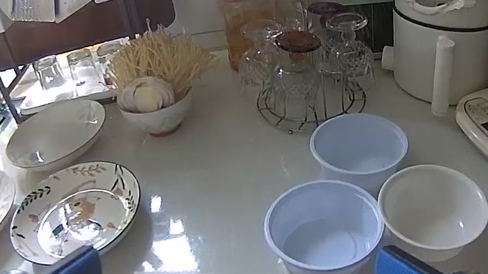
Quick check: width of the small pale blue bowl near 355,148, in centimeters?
roughly 11.6 cm
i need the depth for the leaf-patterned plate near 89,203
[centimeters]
roughly 54.3 cm
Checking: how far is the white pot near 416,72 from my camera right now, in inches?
roughly 23.6 in
